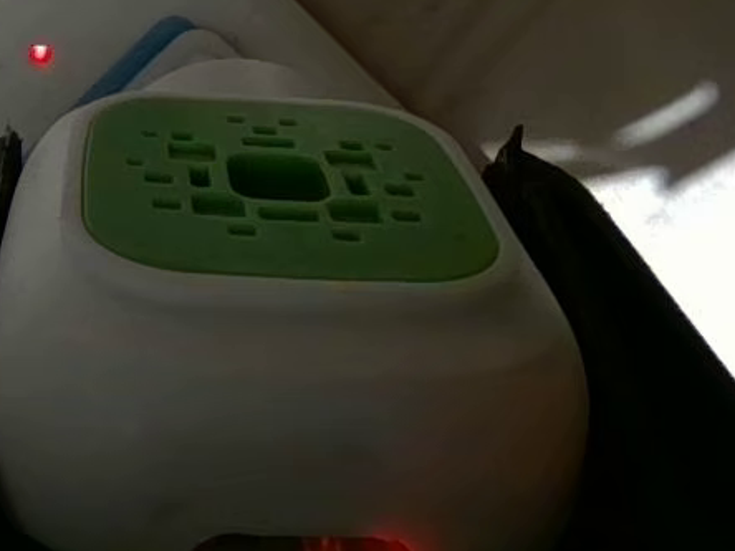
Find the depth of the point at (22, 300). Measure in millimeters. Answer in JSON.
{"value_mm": 81}
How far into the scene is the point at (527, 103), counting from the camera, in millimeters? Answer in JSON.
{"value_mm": 195}
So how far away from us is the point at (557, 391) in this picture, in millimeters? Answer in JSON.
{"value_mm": 87}
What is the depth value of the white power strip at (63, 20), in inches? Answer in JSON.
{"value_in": 5.4}
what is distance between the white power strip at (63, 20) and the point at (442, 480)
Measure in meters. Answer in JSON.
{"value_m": 0.088}
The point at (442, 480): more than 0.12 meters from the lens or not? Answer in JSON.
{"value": false}
